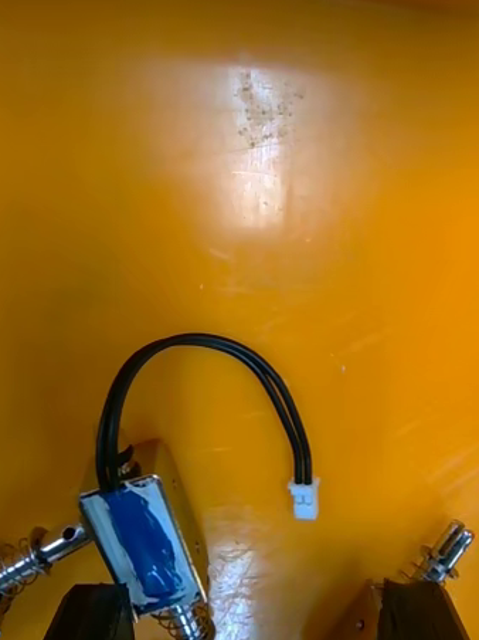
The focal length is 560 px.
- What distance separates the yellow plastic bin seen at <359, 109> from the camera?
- That's 10.2 cm.
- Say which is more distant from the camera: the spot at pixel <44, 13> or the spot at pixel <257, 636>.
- The spot at pixel <257, 636> is further.
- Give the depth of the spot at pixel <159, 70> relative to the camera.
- It's 9.6 cm away.
